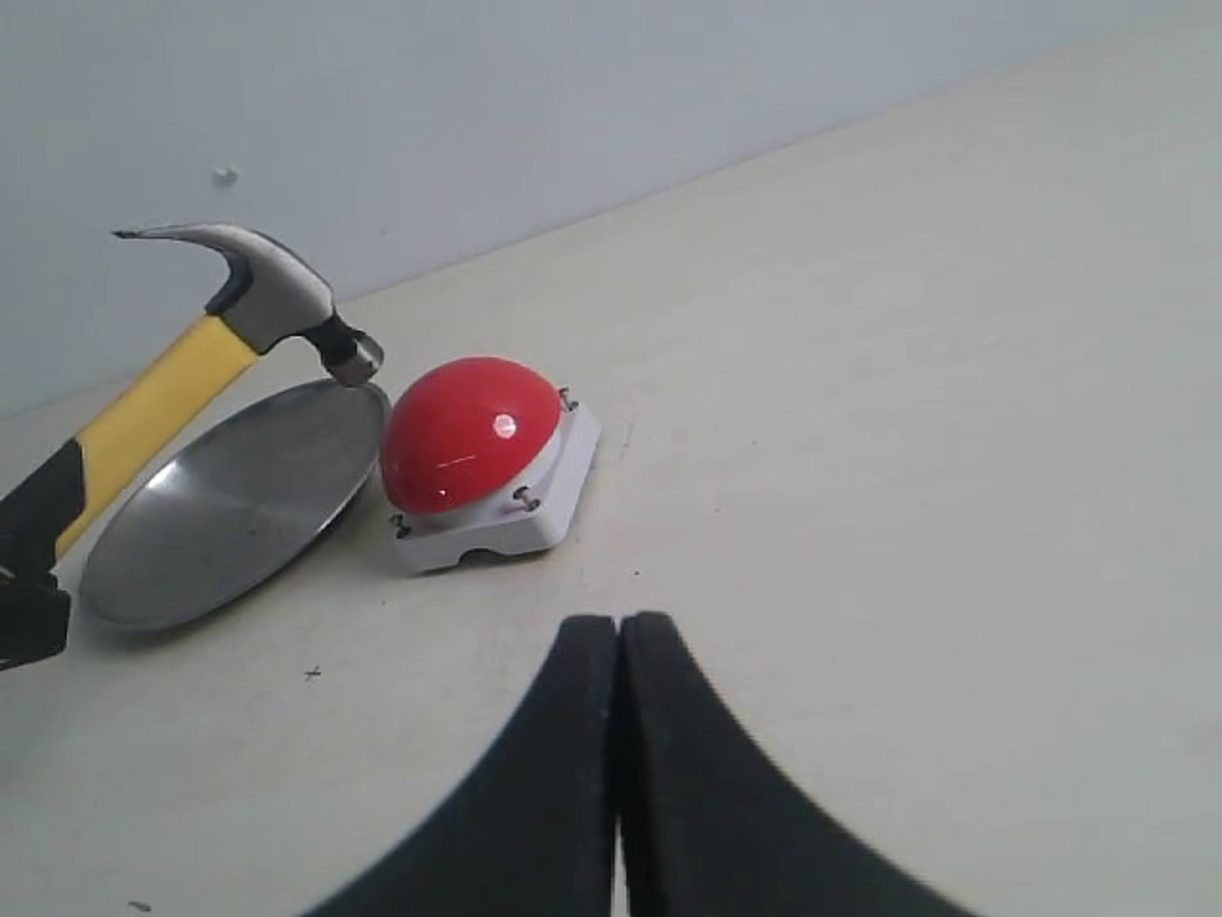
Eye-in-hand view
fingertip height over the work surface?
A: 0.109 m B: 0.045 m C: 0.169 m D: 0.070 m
C
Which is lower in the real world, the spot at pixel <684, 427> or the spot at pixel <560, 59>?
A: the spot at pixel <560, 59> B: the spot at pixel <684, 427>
B
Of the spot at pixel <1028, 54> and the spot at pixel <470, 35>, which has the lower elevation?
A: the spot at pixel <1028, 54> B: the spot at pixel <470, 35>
A
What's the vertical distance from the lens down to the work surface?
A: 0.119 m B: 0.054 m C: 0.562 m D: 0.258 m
D
